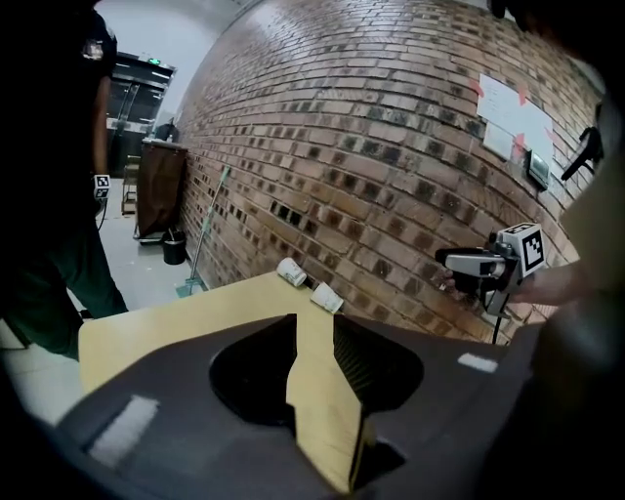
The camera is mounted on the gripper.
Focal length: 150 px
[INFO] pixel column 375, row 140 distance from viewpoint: 36.1 cm
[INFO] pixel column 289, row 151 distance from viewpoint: 51.1 cm
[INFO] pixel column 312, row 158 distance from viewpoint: 46.8 cm
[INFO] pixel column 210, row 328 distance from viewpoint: 24.2 cm
